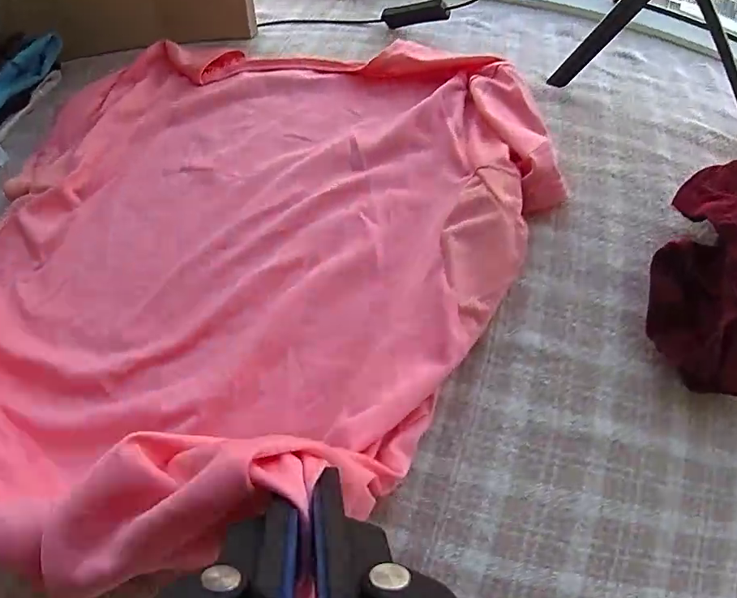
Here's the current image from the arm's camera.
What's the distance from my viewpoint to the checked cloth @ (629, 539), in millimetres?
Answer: 136 mm
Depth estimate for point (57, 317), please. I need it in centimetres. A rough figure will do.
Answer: 16 cm
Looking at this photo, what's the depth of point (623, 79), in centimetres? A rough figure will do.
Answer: 23 cm
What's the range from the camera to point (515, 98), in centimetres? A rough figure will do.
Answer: 20 cm
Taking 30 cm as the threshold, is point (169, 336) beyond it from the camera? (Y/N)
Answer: N
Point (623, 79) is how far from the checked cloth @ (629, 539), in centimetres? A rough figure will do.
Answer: 23 cm
